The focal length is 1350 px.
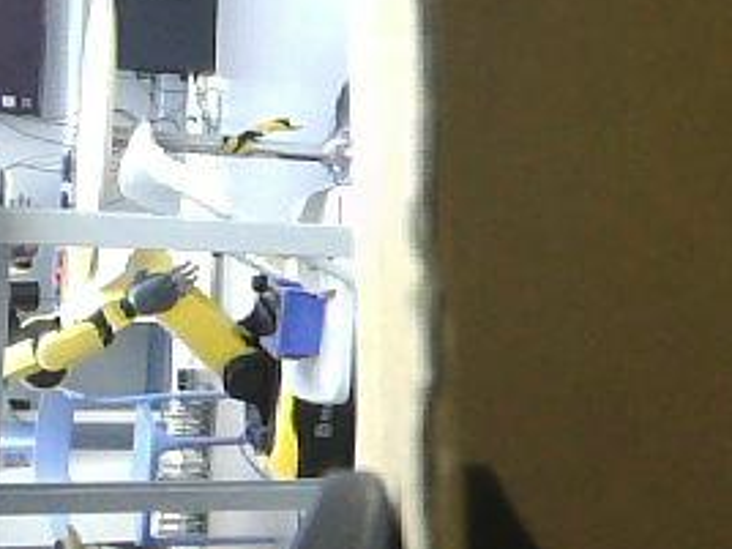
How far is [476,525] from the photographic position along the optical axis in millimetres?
104

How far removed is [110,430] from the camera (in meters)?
5.479

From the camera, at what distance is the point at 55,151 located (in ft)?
19.690

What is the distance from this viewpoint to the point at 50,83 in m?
5.960
